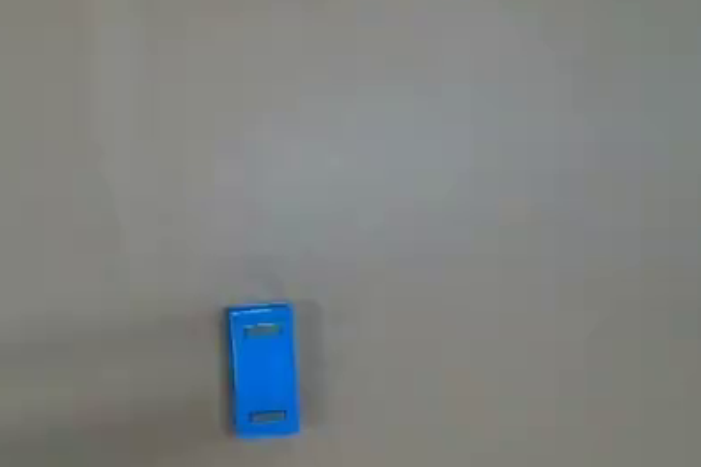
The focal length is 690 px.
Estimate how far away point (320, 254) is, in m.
0.595
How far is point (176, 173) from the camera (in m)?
0.589
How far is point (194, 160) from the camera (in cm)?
58.9
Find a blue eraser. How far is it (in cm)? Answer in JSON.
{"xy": [261, 329], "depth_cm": 56.1}
